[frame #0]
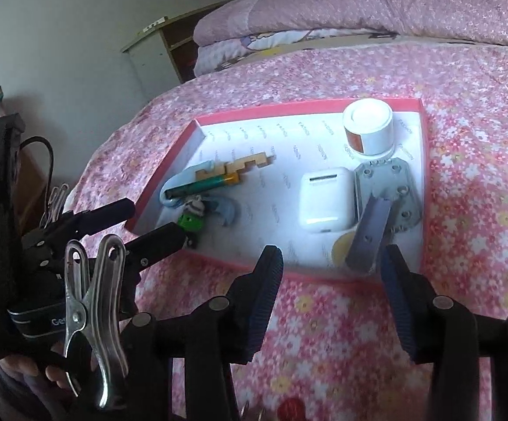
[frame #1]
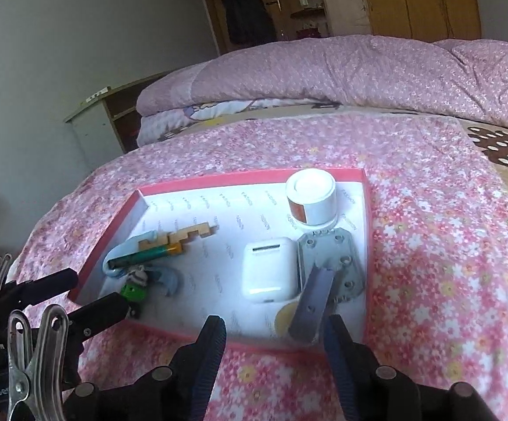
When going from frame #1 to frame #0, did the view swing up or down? down
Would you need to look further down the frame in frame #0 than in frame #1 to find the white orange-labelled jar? no
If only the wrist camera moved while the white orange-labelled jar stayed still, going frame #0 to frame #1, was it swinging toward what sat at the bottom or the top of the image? the top
